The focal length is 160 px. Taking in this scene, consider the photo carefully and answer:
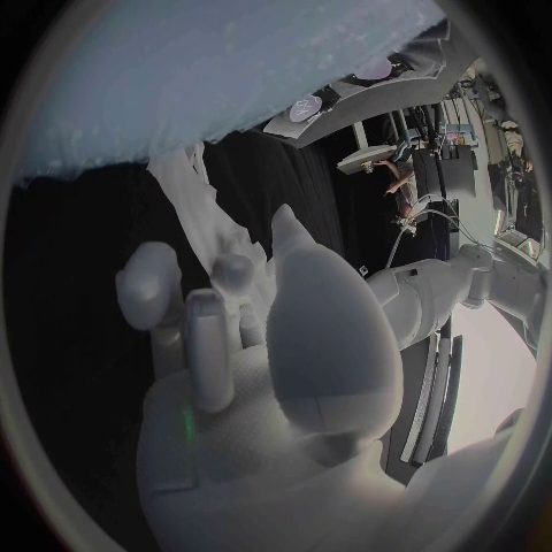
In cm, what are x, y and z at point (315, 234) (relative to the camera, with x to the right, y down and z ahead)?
(42.2, -32.0, 145.8)

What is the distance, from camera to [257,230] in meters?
0.791

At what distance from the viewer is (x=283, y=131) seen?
342mm

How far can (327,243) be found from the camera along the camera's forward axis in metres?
1.752

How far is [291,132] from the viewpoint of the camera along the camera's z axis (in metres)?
0.355

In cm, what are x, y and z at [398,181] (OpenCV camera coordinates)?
(126.9, -75.7, 114.9)

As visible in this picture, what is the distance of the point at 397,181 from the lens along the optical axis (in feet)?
3.848

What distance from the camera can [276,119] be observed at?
286mm

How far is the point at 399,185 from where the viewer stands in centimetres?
115.8

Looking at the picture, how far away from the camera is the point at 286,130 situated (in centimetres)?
34.0

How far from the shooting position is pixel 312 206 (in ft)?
4.587
